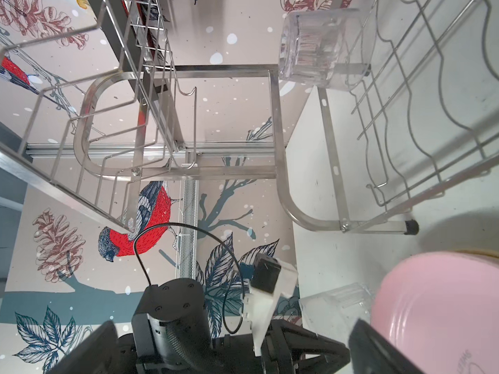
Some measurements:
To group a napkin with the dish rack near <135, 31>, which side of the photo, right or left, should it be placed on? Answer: left
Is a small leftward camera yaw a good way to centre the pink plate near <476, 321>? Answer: no
